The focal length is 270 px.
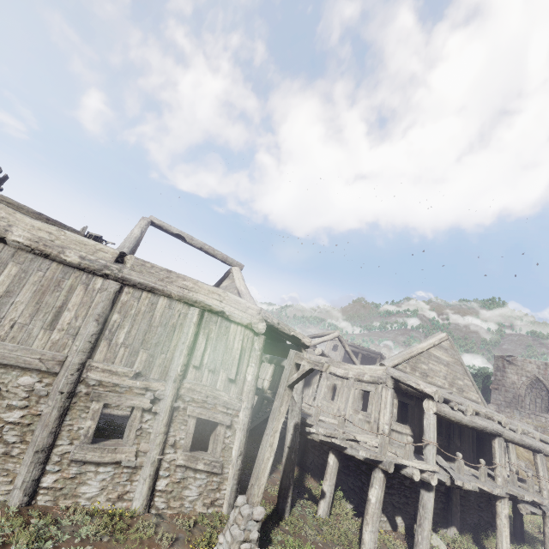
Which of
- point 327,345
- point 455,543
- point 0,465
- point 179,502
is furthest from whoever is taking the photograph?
point 327,345

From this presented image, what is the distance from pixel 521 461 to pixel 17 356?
3285cm

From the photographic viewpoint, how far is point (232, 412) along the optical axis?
332 inches

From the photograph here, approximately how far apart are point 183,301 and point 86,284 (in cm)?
248

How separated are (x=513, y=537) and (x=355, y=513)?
11804 mm

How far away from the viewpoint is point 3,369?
598 centimetres

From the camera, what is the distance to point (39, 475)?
5.93 metres

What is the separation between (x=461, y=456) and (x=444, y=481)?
1.87 meters

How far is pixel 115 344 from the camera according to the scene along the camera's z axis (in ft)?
23.5

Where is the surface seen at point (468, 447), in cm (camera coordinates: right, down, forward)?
(1015, 903, 1434)

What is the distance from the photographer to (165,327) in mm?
7898

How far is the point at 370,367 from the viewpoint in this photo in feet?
44.7

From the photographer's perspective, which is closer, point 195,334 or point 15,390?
point 15,390

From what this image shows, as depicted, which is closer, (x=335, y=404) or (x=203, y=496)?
(x=203, y=496)

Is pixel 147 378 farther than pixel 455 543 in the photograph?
No

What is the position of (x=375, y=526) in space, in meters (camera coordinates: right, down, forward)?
(2.90, 7.25, 7.91)

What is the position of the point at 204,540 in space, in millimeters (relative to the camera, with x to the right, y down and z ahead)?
(-1609, 6129, 6316)

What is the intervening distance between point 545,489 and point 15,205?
2327cm

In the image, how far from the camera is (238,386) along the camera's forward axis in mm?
8688

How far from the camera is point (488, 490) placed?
32.2ft

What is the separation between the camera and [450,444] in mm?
13258

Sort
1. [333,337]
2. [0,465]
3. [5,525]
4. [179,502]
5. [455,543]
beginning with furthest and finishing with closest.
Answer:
[333,337] > [455,543] > [179,502] > [0,465] > [5,525]

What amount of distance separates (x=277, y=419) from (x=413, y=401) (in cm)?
938
